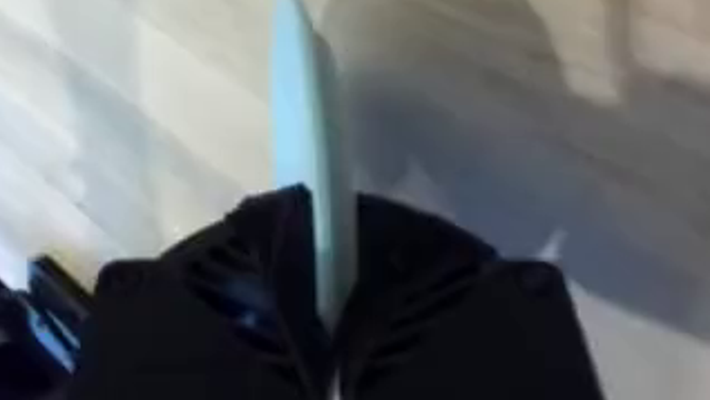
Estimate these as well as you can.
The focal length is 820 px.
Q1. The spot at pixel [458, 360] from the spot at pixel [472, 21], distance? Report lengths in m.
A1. 0.112 m.

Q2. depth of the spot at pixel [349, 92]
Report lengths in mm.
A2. 257 mm.

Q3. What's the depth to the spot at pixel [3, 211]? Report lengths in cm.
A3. 48.3 cm.

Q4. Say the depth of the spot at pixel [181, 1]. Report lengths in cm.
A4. 29.0 cm.

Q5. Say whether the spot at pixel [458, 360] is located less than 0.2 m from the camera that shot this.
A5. Yes.

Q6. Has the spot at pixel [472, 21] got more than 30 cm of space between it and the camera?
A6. No.

